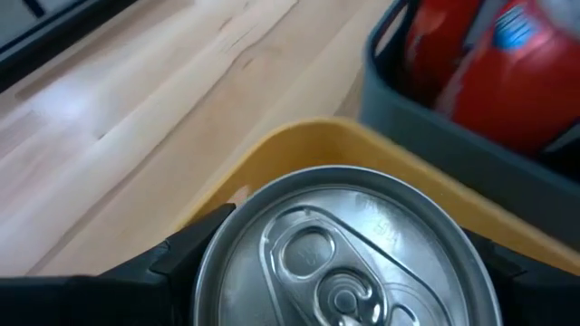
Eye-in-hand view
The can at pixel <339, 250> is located two inches from the end effector's fingertips.
